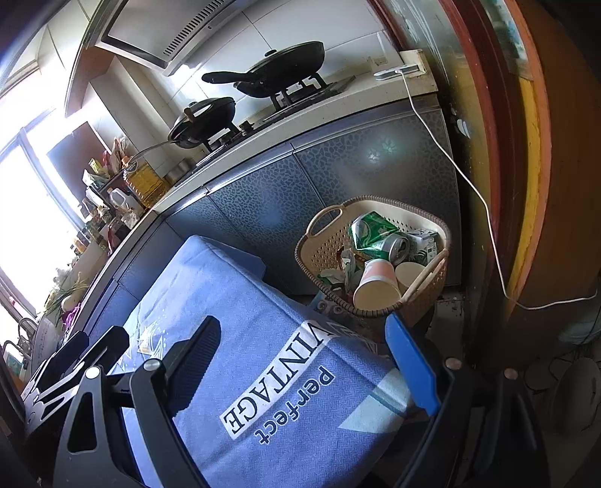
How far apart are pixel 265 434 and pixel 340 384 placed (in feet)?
0.294

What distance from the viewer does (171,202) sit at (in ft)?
2.632

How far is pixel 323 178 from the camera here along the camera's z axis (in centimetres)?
56.0

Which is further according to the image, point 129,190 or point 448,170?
point 129,190

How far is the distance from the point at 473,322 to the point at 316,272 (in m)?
0.441

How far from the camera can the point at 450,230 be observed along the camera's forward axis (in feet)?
1.766

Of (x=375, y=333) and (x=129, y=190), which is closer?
(x=375, y=333)

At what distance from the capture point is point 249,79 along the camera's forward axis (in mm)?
461

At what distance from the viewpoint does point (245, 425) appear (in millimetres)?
181

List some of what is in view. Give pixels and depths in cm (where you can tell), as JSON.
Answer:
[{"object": "beige plastic basket", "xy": [319, 244], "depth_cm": 52.2}, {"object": "blue cloth", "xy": [240, 319], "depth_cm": 26.6}, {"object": "white cable", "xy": [485, 203]}]

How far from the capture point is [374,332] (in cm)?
34.1

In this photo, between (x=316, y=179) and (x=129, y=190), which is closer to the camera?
(x=316, y=179)

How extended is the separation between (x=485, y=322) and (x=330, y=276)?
1.200 ft

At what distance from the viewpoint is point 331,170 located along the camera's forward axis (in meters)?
0.534

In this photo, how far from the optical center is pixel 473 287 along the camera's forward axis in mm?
496

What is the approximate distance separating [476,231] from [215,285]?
0.550 meters

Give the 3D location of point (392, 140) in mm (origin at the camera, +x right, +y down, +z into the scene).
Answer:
(192, -248, 423)

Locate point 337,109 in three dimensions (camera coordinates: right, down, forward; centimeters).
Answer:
(6.8, -29.6, 39.3)
